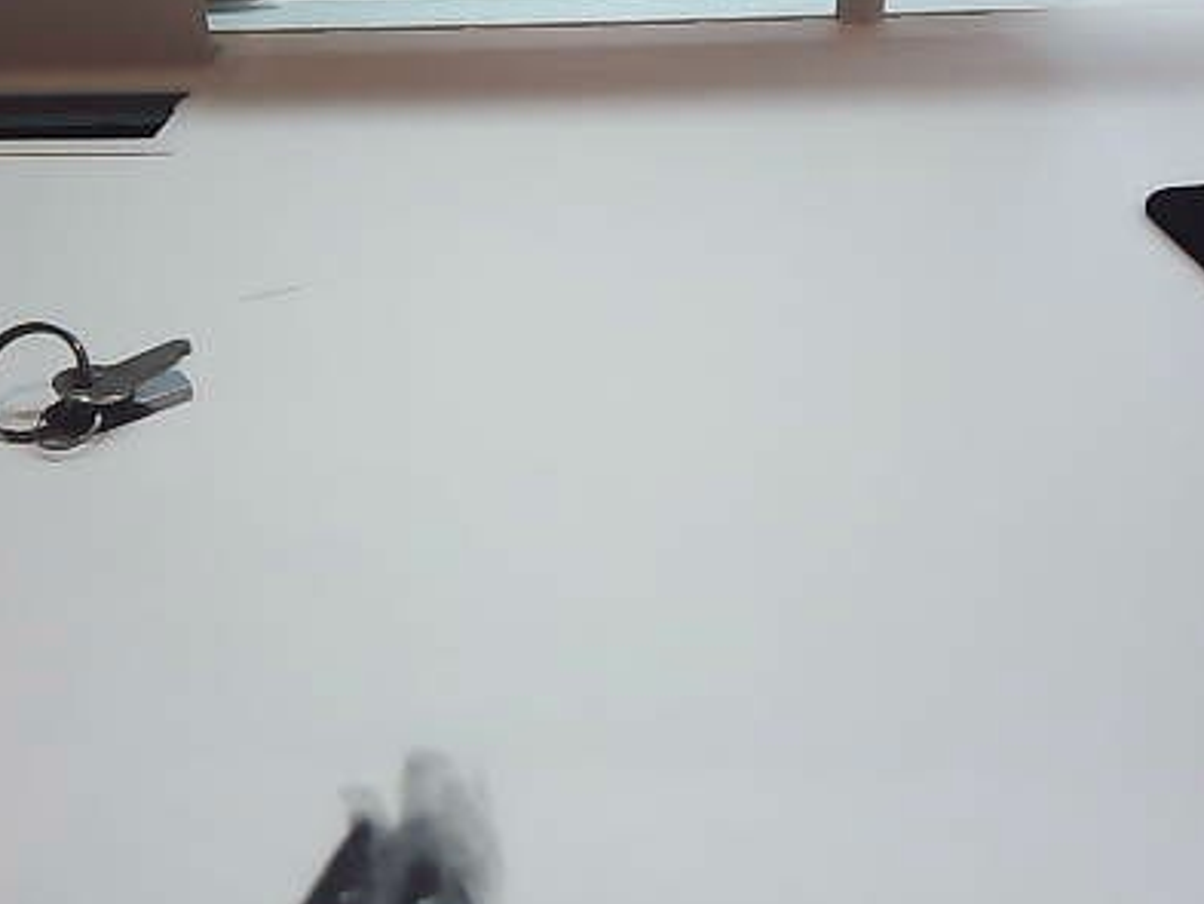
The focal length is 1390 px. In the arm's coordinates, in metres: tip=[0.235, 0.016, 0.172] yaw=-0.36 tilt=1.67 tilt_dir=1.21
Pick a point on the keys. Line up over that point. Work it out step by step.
Keys: at (71, 390)
Spot straight below the gripper: below the image
Offset right in the image ≈ -0.142 m
Offset up in the image ≈ 0.293 m
Image right, in the arm's axes = (cos(yaw), sin(yaw)) = (cos(-0.36), sin(-0.36)) = (0.936, -0.352)
Image up, in the arm's axes = (-sin(yaw), cos(yaw)) = (0.352, 0.936)
Move = offset right × image right + offset up × image up = -0.142 × (0.936, -0.352) + 0.293 × (0.352, 0.936) = (-0.030, 0.324) m
New position = tip + move = (0.235, 0.016) + (-0.030, 0.324) = (0.205, 0.340) m
Length of the move = √((-0.030)² + 0.324²) = 0.325 m
Lined up before the move (within 0.02 m)? 0.325 ≥ 0.02, so no
